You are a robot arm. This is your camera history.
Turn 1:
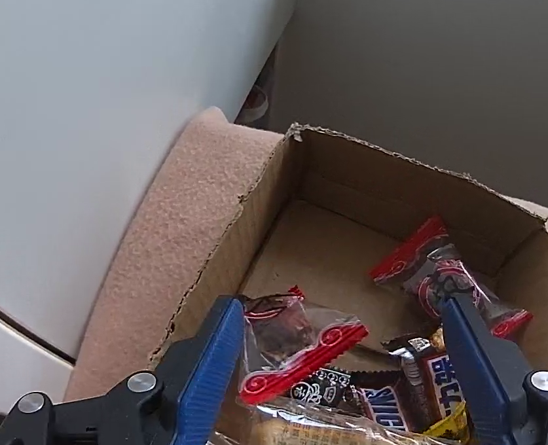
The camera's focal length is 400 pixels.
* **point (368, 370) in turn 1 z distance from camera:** 202 mm
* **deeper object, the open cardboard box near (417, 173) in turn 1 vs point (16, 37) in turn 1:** the open cardboard box near (417, 173) in turn 1
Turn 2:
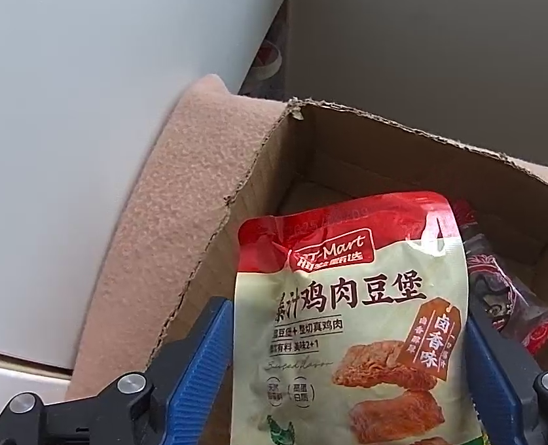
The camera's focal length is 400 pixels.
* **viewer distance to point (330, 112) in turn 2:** 174 mm
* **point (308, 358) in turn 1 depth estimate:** 149 mm
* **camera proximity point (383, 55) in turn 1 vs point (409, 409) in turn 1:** point (409, 409) in turn 1
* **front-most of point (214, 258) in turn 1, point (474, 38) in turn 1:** point (214, 258) in turn 1
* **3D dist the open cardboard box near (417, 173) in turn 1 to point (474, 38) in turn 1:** 504 mm
